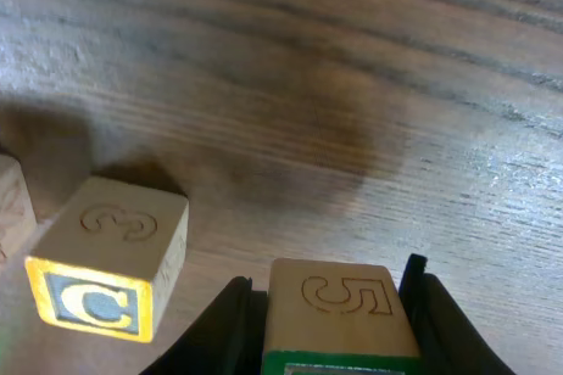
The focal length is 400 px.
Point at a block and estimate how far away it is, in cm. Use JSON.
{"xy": [106, 258], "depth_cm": 9.4}
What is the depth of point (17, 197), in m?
0.12
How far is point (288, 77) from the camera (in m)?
0.09
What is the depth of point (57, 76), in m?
0.10
